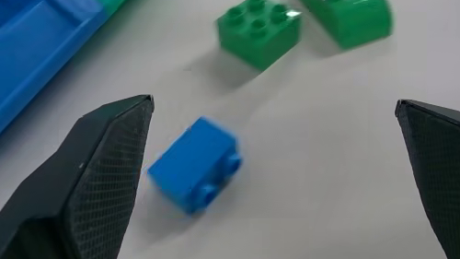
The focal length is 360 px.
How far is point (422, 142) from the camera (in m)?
0.089
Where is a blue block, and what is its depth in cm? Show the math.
Location: (195, 164)
Endpoints: (167, 197), (230, 134)
Span in the image = √((230 - 167)² + (197 - 134)²) = 89 px
True span ≈ 3.3 cm
Distance from the camera = focal length × true span / span in the image = 360 × 3.3 / 89 = 13.3 cm
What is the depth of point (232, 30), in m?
0.185
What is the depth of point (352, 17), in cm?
18.7
